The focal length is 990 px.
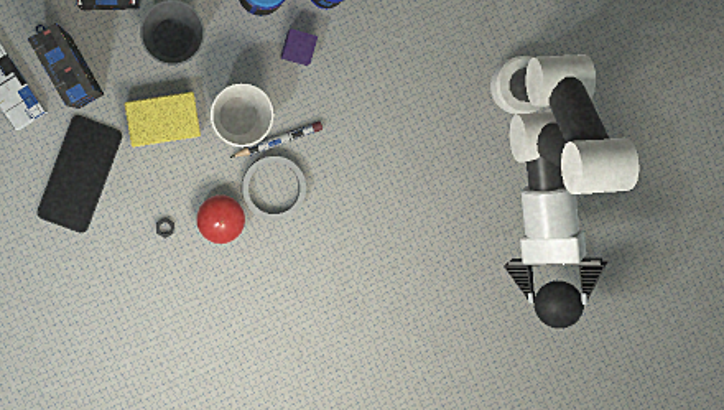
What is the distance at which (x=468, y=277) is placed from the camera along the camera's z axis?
1.521 metres

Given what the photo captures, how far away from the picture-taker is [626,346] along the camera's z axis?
1.576m

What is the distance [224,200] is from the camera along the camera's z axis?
139.2cm

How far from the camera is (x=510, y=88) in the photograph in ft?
4.815

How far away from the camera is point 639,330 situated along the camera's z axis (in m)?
1.578

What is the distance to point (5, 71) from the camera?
133.4cm

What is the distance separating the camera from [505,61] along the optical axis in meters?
1.485

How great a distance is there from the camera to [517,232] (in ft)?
5.019
